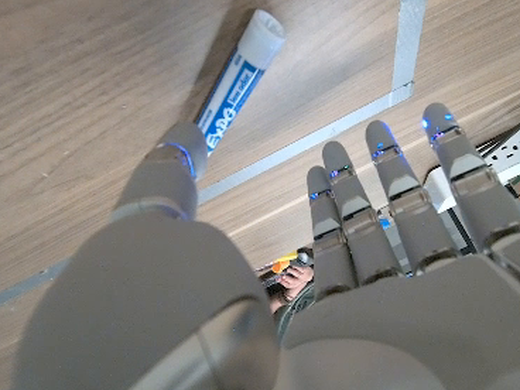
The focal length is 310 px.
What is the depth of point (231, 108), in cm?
18.0
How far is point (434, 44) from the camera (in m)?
0.230
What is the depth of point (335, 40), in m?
0.191
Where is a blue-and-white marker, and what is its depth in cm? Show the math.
Pixel: (262, 41)
Opposite edges: (220, 74), (251, 91)
Apparent size = √((251 − 220)² + (91 − 74)²) = 35 px
Real size ≈ 1.8 cm
Depth = focal length × real size ÷ apparent size = 310 × 1.8 ÷ 35 = 15.9 cm
